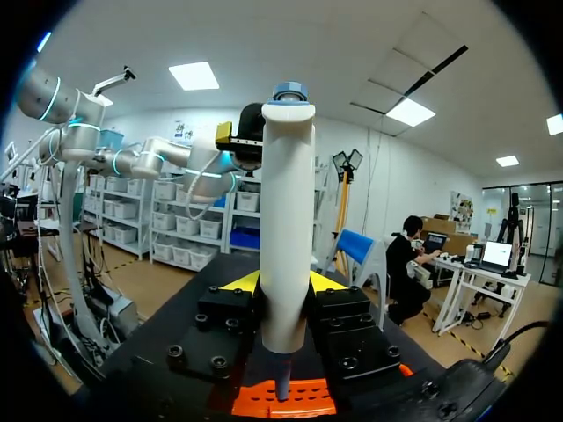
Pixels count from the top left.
**Let me know whether the spot at pixel column 179, row 227 is farther from the camera than 5.1 meters. True or false?**
False.

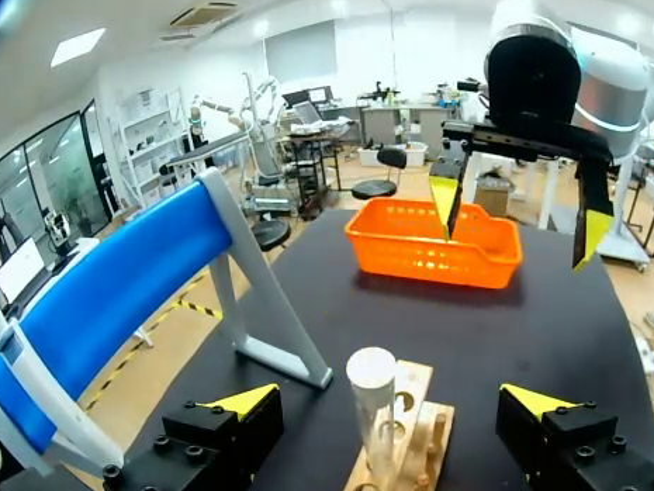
**Let me know whether the spot at pixel column 563, row 168 is farther from the camera than 2 meters. True or false?**
True.

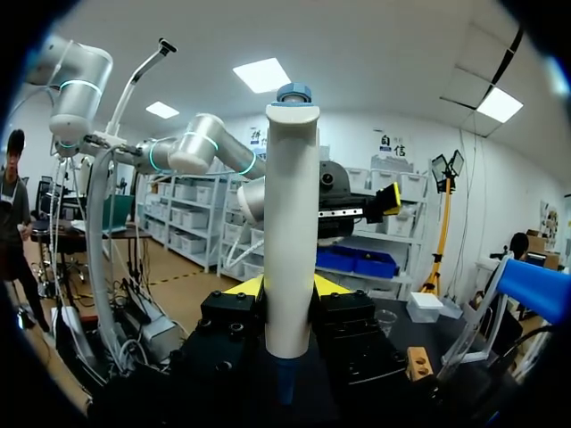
**Let me know whether the spot at pixel column 211, row 221 is farther from the camera than 1 meter. True or false?**
True.

